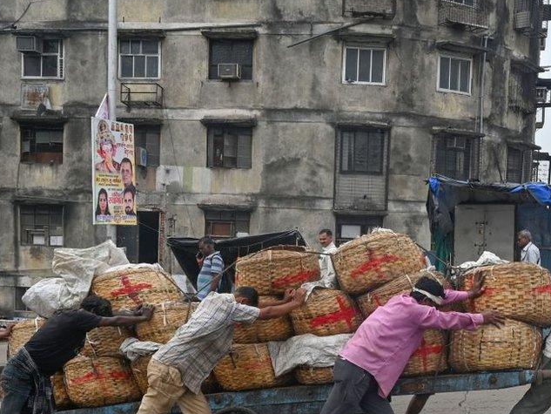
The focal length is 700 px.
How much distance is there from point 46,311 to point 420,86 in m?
17.7

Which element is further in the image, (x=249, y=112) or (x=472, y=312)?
(x=249, y=112)

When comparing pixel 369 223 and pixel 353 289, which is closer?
pixel 353 289

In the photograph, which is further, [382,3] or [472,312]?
[382,3]

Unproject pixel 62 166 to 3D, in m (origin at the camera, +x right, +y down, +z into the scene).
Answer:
(-6.71, -1.29, 22.07)

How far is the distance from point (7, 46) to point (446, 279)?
1986 centimetres

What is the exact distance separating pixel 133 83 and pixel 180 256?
12.3m

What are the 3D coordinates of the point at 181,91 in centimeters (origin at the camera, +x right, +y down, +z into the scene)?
(-289, -355, 2169)

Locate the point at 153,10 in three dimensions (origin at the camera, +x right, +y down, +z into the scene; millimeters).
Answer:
(-3751, -6043, 21802)

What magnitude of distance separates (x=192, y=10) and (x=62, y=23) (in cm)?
416

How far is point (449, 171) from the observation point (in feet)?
73.0

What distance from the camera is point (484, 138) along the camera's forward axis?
75.5 feet

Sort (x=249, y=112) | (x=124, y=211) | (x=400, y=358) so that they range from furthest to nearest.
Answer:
(x=249, y=112) → (x=124, y=211) → (x=400, y=358)

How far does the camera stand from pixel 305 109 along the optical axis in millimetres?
21377

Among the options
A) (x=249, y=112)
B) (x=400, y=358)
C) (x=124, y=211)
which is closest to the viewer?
(x=400, y=358)

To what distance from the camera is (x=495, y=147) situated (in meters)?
23.6

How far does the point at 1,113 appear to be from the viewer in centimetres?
2227

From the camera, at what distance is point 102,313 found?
545 centimetres

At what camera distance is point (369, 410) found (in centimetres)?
509

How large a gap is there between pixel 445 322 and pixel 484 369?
27.7 inches

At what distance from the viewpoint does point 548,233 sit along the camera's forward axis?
1358 centimetres

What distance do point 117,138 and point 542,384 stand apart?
9095mm

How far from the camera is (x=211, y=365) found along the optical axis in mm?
5226
